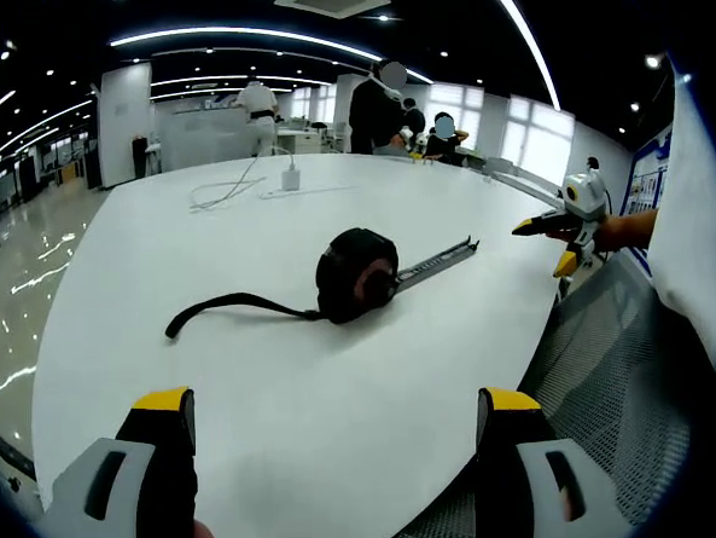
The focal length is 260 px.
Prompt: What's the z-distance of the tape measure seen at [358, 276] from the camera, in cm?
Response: 22.2 centimetres

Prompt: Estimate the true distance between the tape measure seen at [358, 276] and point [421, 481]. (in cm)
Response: 17.7 centimetres

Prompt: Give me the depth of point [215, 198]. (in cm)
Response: 52.3 centimetres

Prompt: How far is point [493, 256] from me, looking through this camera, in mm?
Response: 456 millimetres

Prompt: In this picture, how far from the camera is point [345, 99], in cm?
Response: 532.1 centimetres

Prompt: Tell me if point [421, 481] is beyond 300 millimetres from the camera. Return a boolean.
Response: false

